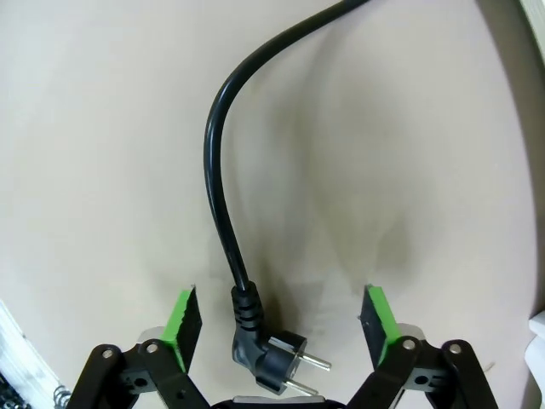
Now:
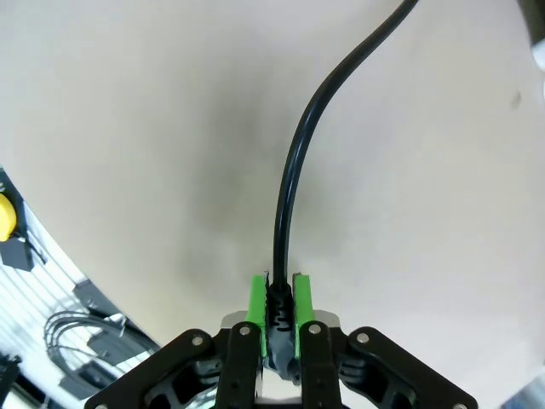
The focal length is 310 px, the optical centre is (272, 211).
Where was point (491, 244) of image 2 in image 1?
out of view
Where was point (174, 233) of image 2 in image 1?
out of view
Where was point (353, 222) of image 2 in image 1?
out of view
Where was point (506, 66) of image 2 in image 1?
[484, 353]
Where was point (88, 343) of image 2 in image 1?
out of view
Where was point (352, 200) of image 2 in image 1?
out of view
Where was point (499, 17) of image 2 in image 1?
[499, 312]
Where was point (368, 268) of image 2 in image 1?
out of view
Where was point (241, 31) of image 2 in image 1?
[220, 344]
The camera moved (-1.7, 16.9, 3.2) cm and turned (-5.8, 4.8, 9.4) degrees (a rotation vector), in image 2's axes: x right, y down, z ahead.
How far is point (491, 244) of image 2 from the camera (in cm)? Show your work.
In image 1: out of view, so can't triangulate
Depth by eye ~ 22.7 cm
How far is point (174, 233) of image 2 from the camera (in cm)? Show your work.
In image 1: out of view, so can't triangulate
Depth by eye ~ 19.6 cm
